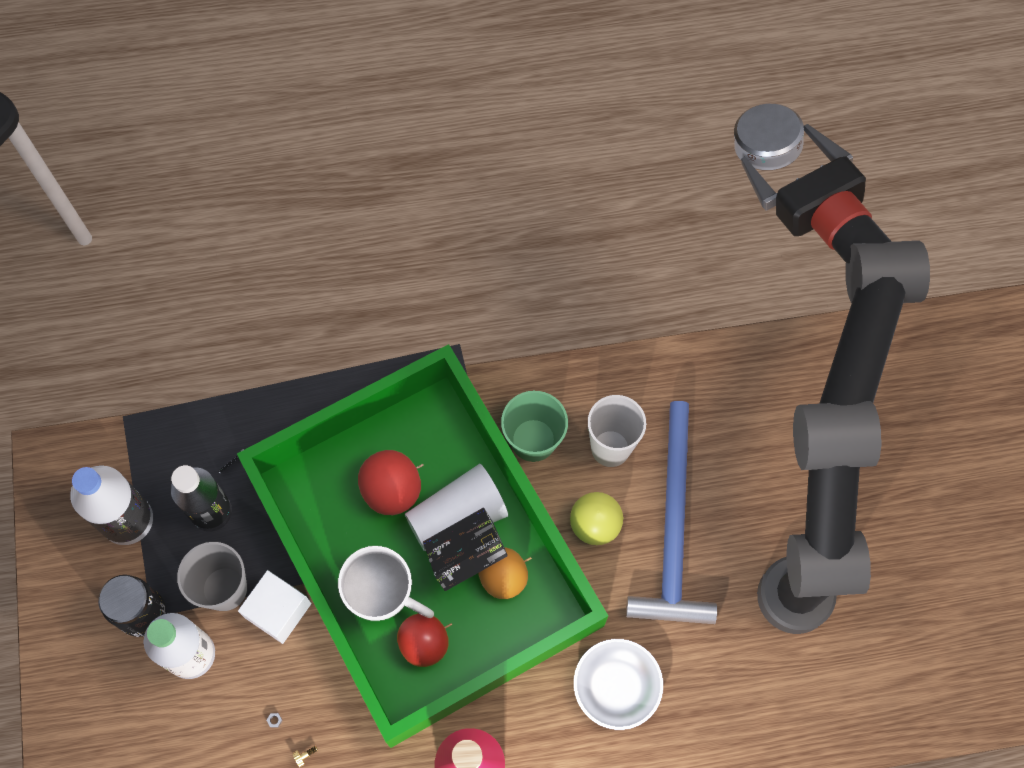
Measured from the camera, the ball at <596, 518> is 1.69m away.
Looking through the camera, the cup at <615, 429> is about 1.78m away.
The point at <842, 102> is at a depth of 2.77m.
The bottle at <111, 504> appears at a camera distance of 1.61m.
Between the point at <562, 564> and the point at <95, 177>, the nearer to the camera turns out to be the point at <562, 564>.
